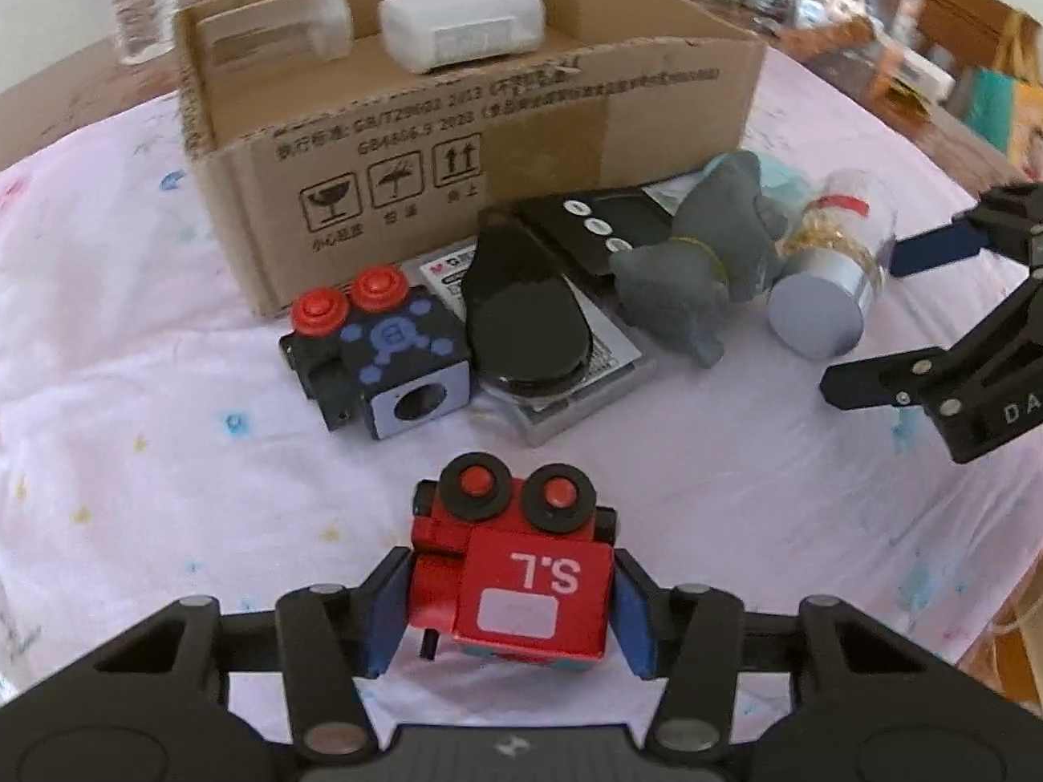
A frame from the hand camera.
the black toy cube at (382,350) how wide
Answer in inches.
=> Around 2.0 inches.
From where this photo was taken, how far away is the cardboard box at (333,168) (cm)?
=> Around 17.6 centimeters.
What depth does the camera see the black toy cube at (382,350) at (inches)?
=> Around 6.8 inches.
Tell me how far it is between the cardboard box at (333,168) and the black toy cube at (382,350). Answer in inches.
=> Around 2.5 inches.
